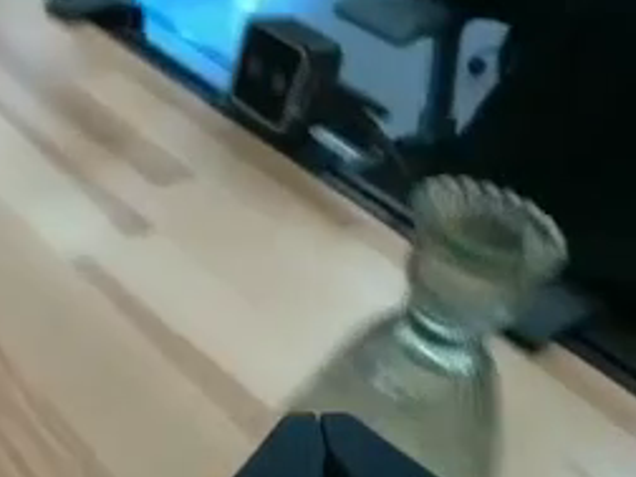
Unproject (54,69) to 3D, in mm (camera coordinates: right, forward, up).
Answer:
(-148, 458, 94)

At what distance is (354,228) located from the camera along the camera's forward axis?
391 mm

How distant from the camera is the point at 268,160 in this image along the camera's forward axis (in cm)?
42.6

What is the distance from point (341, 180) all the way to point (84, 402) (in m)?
0.20

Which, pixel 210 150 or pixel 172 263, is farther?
pixel 210 150

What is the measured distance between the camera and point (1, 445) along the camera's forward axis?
23.5cm

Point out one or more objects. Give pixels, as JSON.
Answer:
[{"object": "grey-green holder", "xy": [445, 344]}]

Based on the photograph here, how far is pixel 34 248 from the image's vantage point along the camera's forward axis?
0.32 metres

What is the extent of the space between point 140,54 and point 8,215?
20.0cm

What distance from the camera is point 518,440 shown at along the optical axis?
29.6 centimetres

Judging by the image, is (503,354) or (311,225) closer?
(503,354)

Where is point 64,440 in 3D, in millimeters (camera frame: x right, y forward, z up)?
(-79, 243, -62)

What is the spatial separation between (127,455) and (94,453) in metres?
0.01

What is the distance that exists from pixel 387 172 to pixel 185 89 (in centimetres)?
12.9

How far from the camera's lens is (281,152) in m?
0.43

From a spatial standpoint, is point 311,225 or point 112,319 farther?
point 311,225

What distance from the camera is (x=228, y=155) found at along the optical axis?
1.382ft

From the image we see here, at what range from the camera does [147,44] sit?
0.52m
